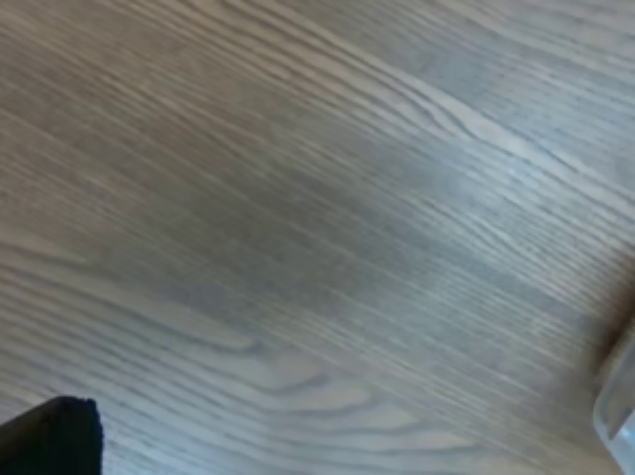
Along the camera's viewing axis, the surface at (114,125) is 374 millimeters out.
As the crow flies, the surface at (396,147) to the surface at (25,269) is 197 millimeters.
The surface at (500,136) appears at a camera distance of 364 millimeters.
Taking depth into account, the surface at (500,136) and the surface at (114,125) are 197 millimeters apart.
